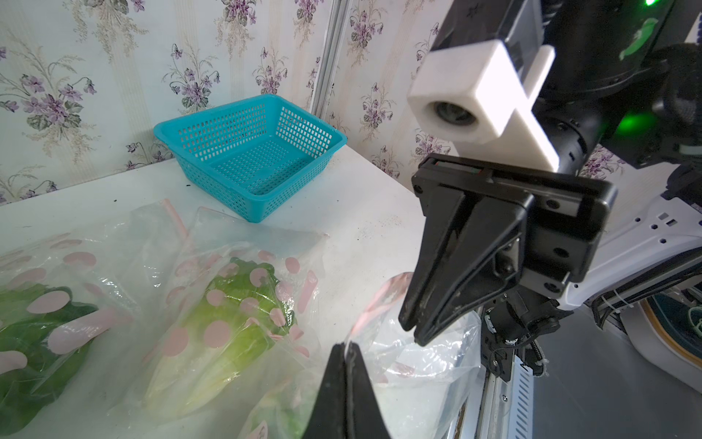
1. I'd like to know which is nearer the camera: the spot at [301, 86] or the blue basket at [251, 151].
the blue basket at [251, 151]
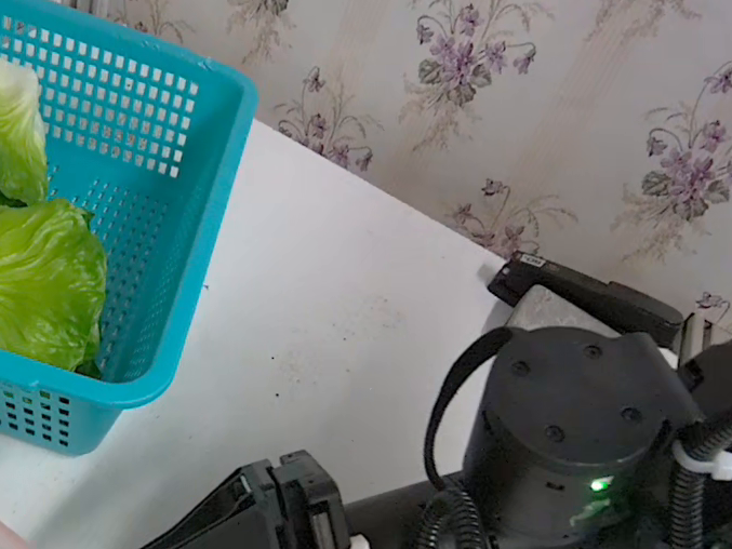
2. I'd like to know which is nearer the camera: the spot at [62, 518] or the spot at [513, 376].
the spot at [513, 376]
